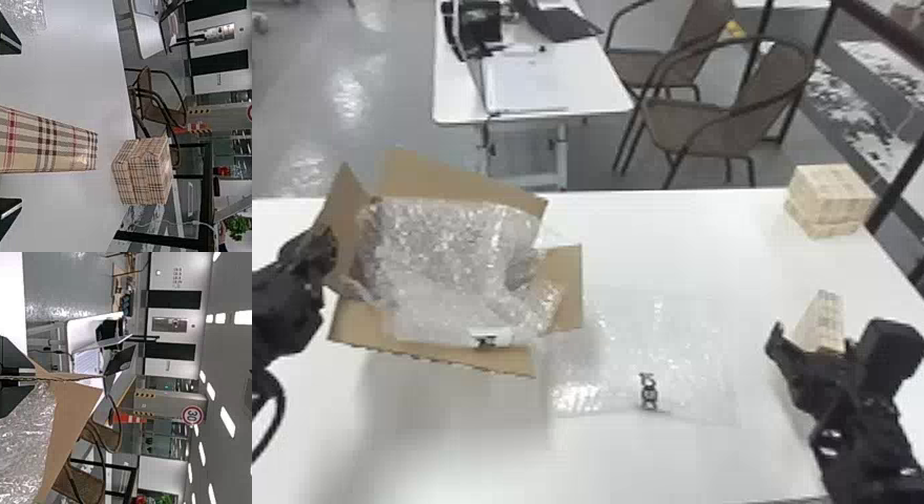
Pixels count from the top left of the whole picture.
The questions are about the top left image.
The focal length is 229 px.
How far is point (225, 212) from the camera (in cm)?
117.3
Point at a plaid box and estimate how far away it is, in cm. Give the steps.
Position in the image: (31, 144)
Endpoints: (16, 110), (16, 172)
Size in the image = 172 - 110 = 62 px
True size ≈ 2.9 cm
Depth = focal length × true size / size in the image = 229 × 2.9 / 62 = 10.7 cm
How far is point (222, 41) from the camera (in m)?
7.129
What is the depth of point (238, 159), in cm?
800.2
